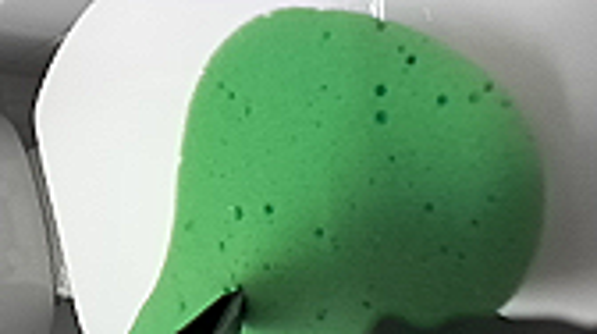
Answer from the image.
Distance of the spot at pixel (40, 51) from the lens (metres)? -> 0.465 m.
